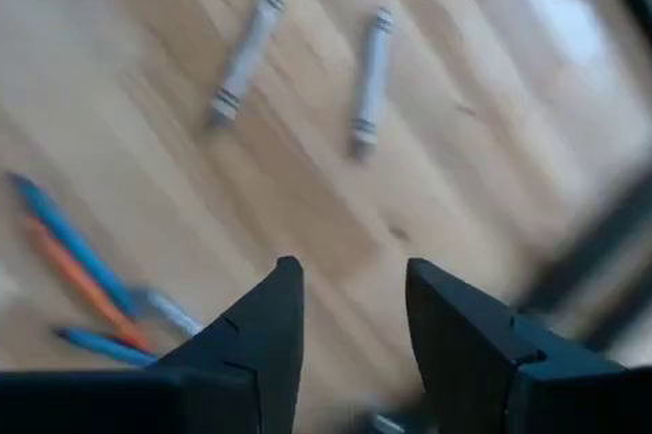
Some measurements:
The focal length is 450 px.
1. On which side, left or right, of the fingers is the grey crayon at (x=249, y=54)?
left
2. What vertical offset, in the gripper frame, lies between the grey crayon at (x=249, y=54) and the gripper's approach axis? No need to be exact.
2 inches up in the wrist view.
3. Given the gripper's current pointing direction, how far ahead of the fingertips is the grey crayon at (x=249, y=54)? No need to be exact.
Estimated 7 inches.
